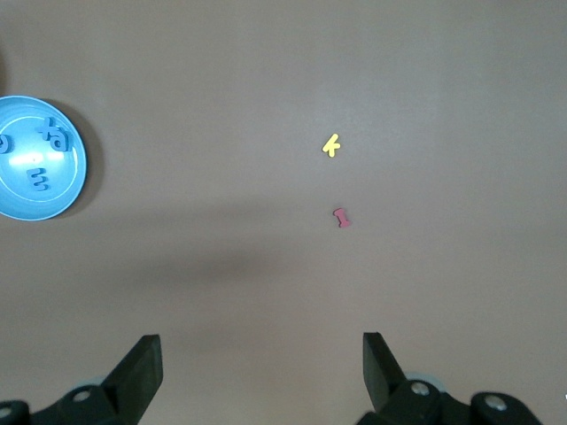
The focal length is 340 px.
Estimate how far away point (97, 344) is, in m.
0.617
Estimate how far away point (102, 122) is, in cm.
55.6
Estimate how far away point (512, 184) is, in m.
0.564
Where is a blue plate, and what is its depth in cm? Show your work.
Location: (42, 150)
Edge pixels: (43, 101), (43, 219)
Apparent size = 219 - 101 = 118 px
Actual size ≈ 18.8 cm
Distance = focal length × actual size / apparent size = 340 × 18.8 / 118 = 54.2 cm
